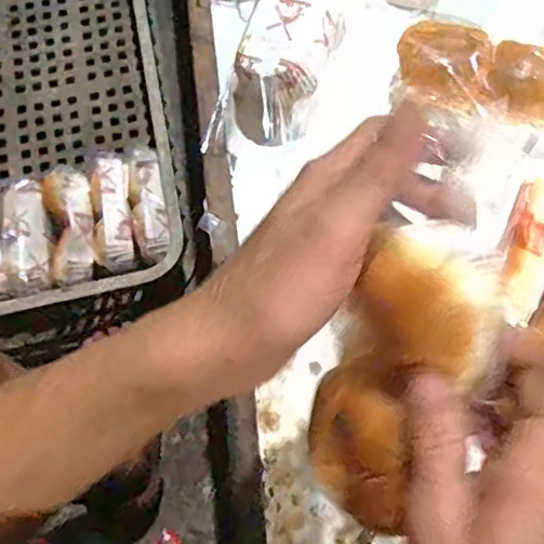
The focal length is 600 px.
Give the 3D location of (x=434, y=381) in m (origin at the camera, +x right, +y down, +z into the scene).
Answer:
(0.065, 0.043, 0.240)

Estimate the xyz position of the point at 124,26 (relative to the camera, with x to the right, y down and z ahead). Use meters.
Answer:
(-0.199, -0.335, 0.812)

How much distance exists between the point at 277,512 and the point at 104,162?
453 millimetres

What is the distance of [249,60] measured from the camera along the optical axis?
437mm

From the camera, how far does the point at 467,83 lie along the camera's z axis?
449 millimetres

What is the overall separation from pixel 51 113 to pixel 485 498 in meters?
0.74

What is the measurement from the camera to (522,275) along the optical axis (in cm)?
38.9

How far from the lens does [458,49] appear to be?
0.45m

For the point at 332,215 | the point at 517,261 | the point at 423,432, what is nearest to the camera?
the point at 332,215

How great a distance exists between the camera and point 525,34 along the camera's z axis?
497mm

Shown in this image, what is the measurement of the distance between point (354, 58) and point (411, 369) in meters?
0.35

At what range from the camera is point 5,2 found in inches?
33.11

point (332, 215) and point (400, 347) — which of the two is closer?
point (332, 215)

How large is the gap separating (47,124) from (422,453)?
709 mm

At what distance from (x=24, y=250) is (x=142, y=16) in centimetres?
32.5

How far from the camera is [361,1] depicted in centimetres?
50.1

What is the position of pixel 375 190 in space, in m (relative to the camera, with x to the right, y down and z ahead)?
(0.038, -0.029, 0.213)

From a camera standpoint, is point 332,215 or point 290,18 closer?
point 332,215

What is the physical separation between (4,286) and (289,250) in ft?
1.83

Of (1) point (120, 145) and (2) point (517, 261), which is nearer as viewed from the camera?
(2) point (517, 261)

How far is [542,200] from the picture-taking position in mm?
402

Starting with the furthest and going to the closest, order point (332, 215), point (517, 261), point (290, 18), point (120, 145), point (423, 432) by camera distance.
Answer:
point (120, 145) > point (290, 18) > point (517, 261) > point (423, 432) > point (332, 215)

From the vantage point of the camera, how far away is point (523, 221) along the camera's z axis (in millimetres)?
400
